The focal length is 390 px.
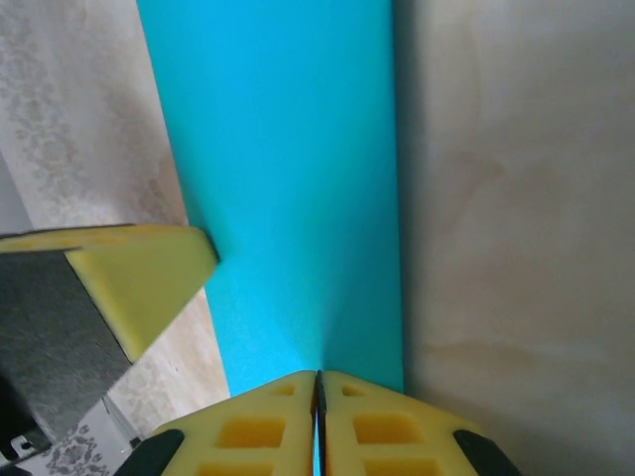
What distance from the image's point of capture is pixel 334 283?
89 millimetres

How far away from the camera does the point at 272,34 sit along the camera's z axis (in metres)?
0.077

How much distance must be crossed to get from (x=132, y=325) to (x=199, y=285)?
0.94 inches

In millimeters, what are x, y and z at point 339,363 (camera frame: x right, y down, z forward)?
(6, 30, 97)

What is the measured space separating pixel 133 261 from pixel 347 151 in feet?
0.231

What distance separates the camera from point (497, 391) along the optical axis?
6.9 cm

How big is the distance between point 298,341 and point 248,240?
3.2 centimetres

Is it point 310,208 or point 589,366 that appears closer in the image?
point 589,366

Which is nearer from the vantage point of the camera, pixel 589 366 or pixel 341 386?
pixel 589 366

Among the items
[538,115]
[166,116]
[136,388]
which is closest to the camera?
[538,115]

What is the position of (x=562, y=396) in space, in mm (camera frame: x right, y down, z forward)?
(38, 24, 60)

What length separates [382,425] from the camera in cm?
7.1

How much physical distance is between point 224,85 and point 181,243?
0.049m

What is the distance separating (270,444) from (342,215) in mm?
46

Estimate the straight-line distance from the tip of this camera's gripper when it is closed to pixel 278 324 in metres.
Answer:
0.027

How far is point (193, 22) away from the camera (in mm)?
95

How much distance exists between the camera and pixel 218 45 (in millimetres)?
90

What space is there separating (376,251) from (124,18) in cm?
11.3

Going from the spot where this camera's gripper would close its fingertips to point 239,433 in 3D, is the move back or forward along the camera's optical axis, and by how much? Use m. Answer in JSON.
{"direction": "back", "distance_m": 0.023}

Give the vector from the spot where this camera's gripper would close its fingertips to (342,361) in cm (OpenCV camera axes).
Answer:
(0.6, -0.6, 0.3)

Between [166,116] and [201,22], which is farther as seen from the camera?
[166,116]

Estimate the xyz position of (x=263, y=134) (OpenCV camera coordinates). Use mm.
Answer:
(-12, -25, 90)

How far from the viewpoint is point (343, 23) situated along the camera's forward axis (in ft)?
0.210

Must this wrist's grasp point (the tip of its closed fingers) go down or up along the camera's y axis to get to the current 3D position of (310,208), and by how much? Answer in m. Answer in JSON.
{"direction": "up", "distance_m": 0.043}

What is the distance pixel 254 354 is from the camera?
0.445 feet

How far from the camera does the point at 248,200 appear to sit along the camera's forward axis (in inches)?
4.10

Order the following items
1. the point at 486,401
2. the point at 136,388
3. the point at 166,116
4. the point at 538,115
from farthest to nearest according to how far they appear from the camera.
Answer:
the point at 136,388 → the point at 166,116 → the point at 486,401 → the point at 538,115
